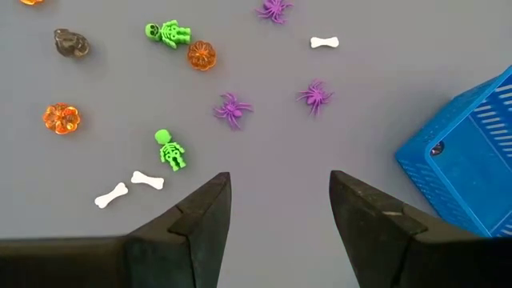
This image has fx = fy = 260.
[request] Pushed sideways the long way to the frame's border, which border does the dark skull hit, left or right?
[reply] Right
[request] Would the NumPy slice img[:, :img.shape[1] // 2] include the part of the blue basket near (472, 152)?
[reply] No
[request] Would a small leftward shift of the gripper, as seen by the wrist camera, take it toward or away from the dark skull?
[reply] Toward
